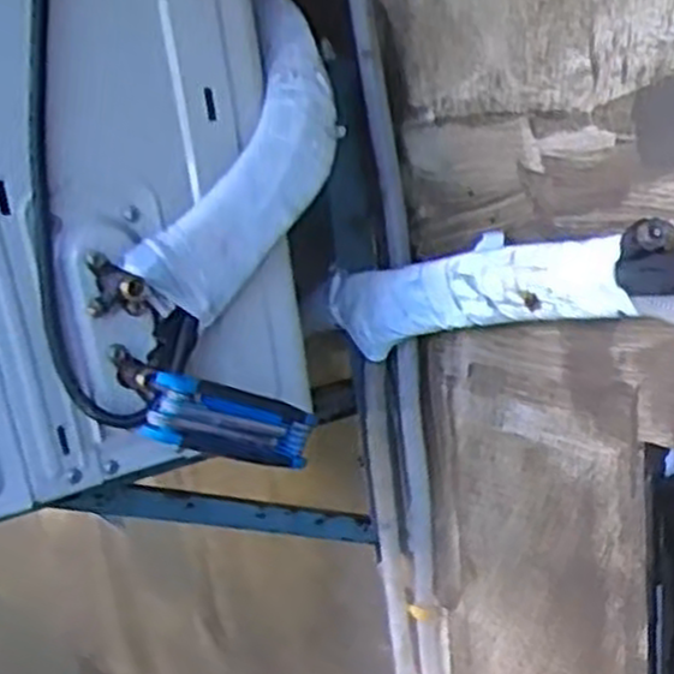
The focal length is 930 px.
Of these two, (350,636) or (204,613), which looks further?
(204,613)

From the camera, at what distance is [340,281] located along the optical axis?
2.737 ft

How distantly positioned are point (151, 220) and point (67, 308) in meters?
0.082

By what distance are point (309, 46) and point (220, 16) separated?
0.297 feet

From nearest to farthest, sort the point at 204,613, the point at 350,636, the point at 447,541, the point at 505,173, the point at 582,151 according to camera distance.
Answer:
1. the point at 582,151
2. the point at 505,173
3. the point at 447,541
4. the point at 350,636
5. the point at 204,613

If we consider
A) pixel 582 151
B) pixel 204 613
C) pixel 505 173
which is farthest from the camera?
pixel 204 613

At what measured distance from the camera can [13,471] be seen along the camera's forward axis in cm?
61.4

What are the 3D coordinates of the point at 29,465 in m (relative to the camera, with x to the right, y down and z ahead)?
(-0.194, 0.085, 0.620)

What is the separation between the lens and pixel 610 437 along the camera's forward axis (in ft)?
2.229

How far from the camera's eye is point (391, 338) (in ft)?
2.617

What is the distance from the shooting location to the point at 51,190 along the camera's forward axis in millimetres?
611

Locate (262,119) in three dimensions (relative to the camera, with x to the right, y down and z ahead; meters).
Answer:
(-0.047, -0.142, 0.676)

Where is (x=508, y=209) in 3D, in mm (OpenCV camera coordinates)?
(132, -94, 724)

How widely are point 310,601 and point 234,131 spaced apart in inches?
28.56

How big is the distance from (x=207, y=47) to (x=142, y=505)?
34.8cm

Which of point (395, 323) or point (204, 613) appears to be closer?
point (395, 323)

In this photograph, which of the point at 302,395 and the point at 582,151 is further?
the point at 302,395

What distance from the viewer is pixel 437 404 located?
33.19 inches

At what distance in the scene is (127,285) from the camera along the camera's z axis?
606 millimetres

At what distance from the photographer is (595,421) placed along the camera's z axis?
69.4cm

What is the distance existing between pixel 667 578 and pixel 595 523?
0.075 meters

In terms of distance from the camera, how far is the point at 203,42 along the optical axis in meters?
0.667

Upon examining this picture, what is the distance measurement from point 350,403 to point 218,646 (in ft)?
2.544
